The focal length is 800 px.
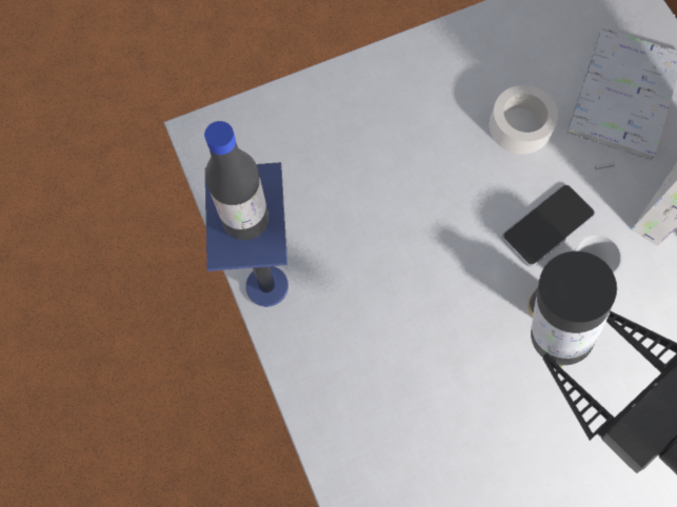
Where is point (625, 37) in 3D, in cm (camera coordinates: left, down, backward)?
(-52.6, -39.6, -146.6)

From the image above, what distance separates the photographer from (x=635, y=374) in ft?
4.187

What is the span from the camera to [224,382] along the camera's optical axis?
188.7 cm

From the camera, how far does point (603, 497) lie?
1.215 m

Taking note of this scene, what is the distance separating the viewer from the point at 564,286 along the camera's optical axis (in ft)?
2.655

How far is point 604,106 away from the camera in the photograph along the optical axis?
1419 millimetres

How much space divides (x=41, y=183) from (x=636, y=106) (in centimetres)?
145.3

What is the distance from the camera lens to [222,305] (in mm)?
1950

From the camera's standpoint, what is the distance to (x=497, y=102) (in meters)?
1.388

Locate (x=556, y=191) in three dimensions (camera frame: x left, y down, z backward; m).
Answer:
(-0.374, -0.106, -1.374)

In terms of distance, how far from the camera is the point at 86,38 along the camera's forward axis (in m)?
2.211

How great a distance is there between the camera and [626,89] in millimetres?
1430

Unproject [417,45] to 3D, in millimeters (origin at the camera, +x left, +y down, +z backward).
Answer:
(-147, -387, -1484)
